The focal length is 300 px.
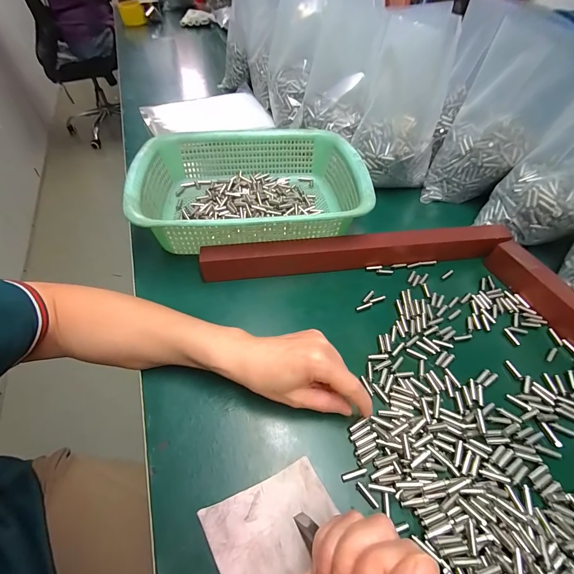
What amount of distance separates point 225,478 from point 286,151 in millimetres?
451

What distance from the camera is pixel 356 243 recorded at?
1.229 ft

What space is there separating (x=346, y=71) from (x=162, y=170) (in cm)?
33.3

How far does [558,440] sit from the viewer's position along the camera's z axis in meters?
0.268

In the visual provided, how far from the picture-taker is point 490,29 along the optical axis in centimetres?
43.0

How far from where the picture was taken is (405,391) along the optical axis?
0.289 meters

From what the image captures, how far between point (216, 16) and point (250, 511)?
5.038 feet

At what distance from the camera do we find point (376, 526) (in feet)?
0.549

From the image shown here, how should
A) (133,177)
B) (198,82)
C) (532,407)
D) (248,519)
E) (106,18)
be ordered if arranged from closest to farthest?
(248,519) → (532,407) → (133,177) → (198,82) → (106,18)

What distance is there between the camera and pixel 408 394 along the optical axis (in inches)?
11.31

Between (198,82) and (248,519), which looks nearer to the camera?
(248,519)

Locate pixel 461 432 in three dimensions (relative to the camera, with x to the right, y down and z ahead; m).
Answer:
(0.154, 0.129, 0.268)

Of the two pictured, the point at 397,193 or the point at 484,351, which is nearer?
the point at 484,351

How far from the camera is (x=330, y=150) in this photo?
472 millimetres

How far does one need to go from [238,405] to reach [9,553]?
0.815 ft

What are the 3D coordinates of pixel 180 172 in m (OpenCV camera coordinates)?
(-0.170, -0.184, 0.487)

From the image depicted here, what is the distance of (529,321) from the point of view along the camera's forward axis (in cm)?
35.0

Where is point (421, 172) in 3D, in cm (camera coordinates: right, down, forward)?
(22.0, -18.7, 49.8)

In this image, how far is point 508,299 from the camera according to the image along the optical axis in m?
0.369

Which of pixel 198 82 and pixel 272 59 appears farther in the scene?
pixel 198 82

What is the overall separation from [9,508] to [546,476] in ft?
1.653

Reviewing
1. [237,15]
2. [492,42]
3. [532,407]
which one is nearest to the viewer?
[532,407]

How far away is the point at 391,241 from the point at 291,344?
20.6 centimetres
